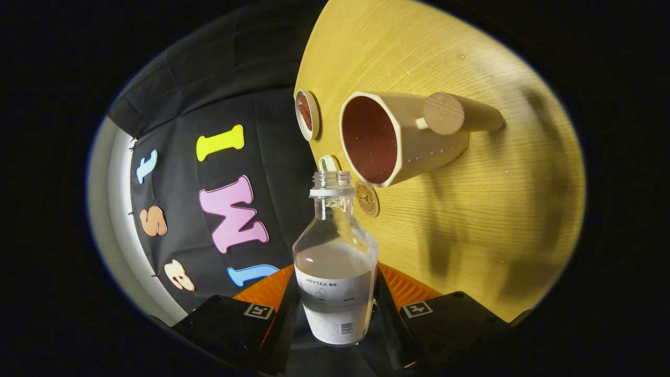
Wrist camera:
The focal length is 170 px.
**Tell me the distance between the camera and the wooden table at pixel (471, 220).
Options: 247 mm | 495 mm | 174 mm | 349 mm**
174 mm

**In this picture, how far from the camera is the round coaster at pixel (366, 200)?
Options: 408 mm | 196 mm | 95 mm**
408 mm

**Check if the surface at (319, 95) is closer to camera than the black cloth wall at pixel (220, 94).
Options: Yes | No**
Yes

**Is the surface at (371, 71) nearer the camera than the surface at (437, 280) is?
Options: Yes | No**
Yes

**Which lies at the greater depth: the surface at (399, 217) or the surface at (213, 283)?
Options: the surface at (399, 217) | the surface at (213, 283)**
the surface at (213, 283)

**Looking at this photo, would you say the surface at (402, 259) is nearer to the camera than the surface at (348, 212)?
Options: Yes | No**
No

